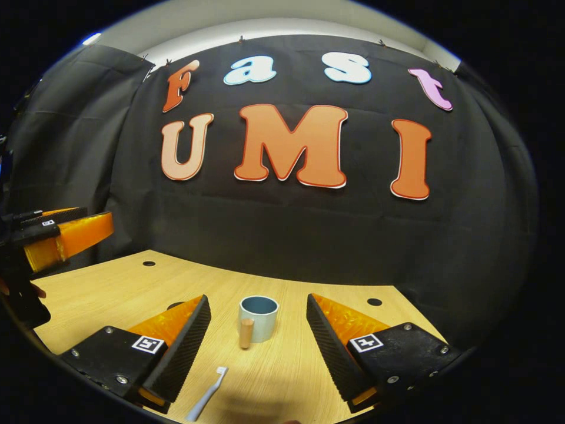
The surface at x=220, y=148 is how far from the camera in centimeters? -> 61.0 centimetres
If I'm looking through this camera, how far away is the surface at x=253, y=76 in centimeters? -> 56.1 centimetres
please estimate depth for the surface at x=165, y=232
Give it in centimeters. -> 70.4 centimetres
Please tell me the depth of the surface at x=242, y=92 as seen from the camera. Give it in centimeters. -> 57.3 centimetres
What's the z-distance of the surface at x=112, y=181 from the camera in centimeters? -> 59.7 centimetres
